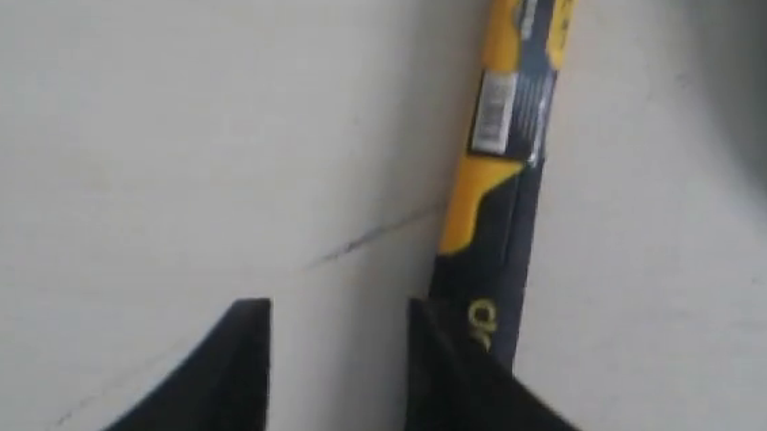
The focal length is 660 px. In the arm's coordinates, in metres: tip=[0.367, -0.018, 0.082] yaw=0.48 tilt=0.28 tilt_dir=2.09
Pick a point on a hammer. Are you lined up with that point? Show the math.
Hammer: at (483, 258)
Going straight down, the gripper lands at: (346, 246)
Error right in the picture ~ 0.040 m
Error up in the picture ~ 0.001 m
Picture right, in the arm's axes = (cos(yaw), sin(yaw)) = (cos(0.48), sin(0.48)) = (0.887, 0.462)
Picture up, in the arm's axes = (-sin(yaw), cos(yaw)) = (-0.462, 0.887)
Move = error right * picture right + error up * picture up = 0.040 * (0.887, 0.462) + 0.001 * (-0.462, 0.887) = (0.035, 0.019) m
New position = tip + move = (0.367, -0.018) + (0.035, 0.019) = (0.402, 0.001) m
Length of the move = sqrt(0.035**2 + 0.019**2) = 0.040 m
Lined up (within 0.02 m)? 0.040 >= 0.02, so no
